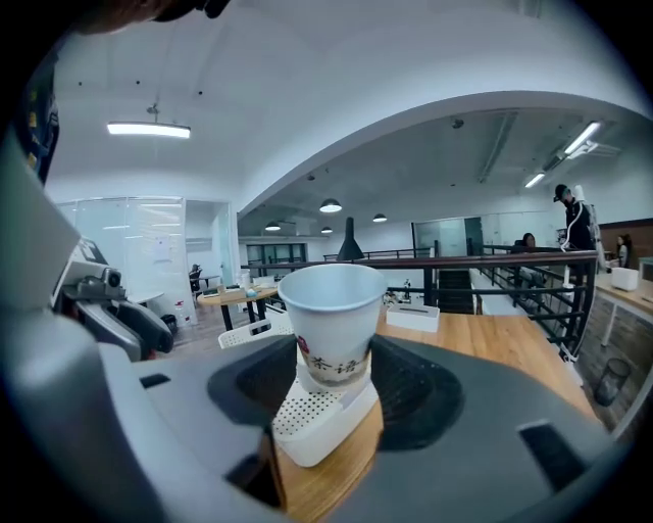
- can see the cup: yes
